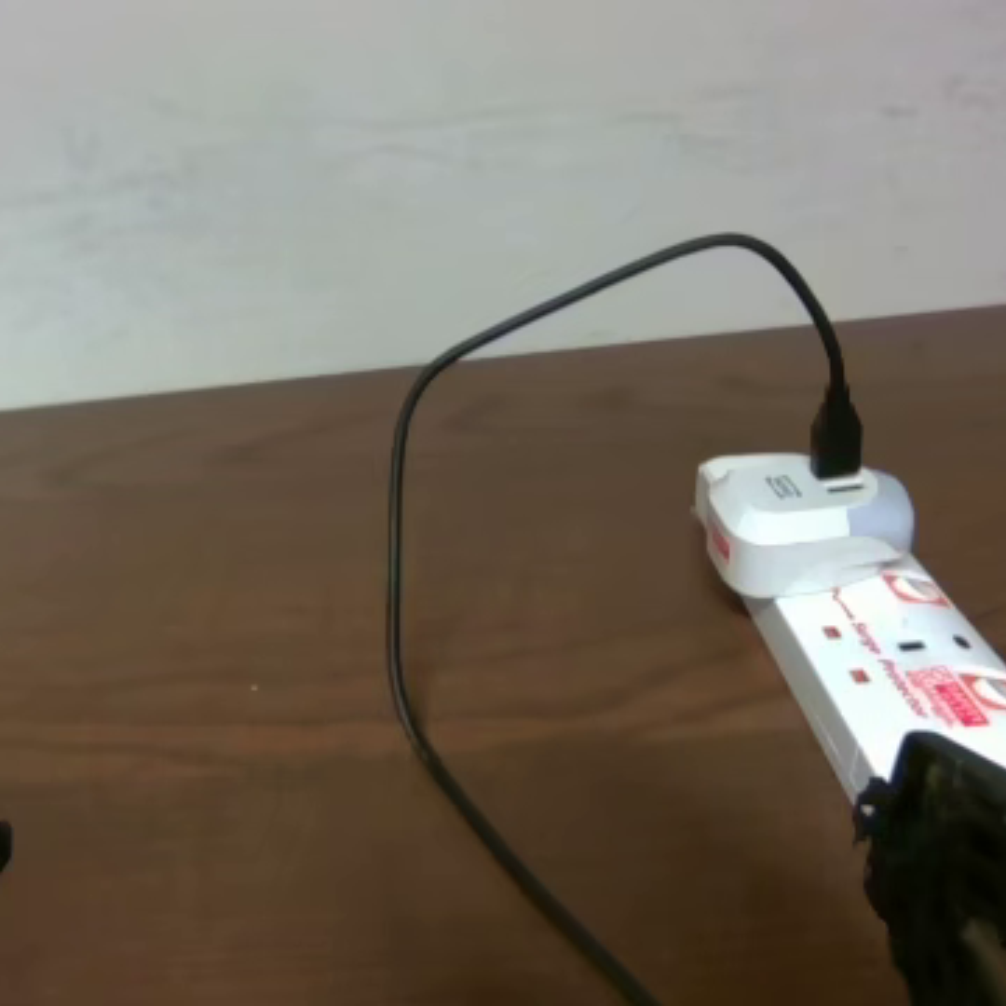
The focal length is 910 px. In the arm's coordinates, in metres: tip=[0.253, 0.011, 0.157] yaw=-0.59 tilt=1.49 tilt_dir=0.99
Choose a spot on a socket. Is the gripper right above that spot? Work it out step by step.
Socket: pixel (923, 658)
Where the gripper would land: below the image
Offset right in the image ≈ 0.151 m
Offset up in the image ≈ 0.170 m
Image right, in the arm's axes = (cos(yaw), sin(yaw)) = (cos(-0.59), sin(-0.59)) = (0.831, -0.556)
Image up, in the arm's axes = (-sin(yaw), cos(yaw)) = (0.556, 0.831)
Move = offset right × image right + offset up × image up = 0.151 × (0.831, -0.556) + 0.170 × (0.556, 0.831) = (0.220, 0.057) m
Target = tip + move = (0.253, 0.011) + (0.220, 0.057) = (0.473, 0.068) m
Distance to move = √(0.220² + 0.057²) = 0.227 m
Lined up (within 0.02 m)? 0.227 ≥ 0.02, so no
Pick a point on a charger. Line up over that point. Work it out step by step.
Charger: pixel (395, 560)
Where the gripper would land: below the image
Offset right in the image ≈ -0.029 m
Offset up in the image ≈ 0.280 m
Image right, in the arm's axes = (cos(yaw), sin(yaw)) = (cos(-0.59), sin(-0.59)) = (0.831, -0.556)
Image up, in the arm's axes = (-sin(yaw), cos(yaw)) = (0.556, 0.831)
Move = offset right × image right + offset up × image up = -0.029 × (0.831, -0.556) + 0.280 × (0.556, 0.831) = (0.132, 0.249) m
Target = tip + move = (0.253, 0.011) + (0.132, 0.249) = (0.385, 0.260) m
Distance to move = √(0.132² + 0.249²) = 0.282 m
Lined up before moving (within 0.02 m)? 0.282 ≥ 0.02, so no
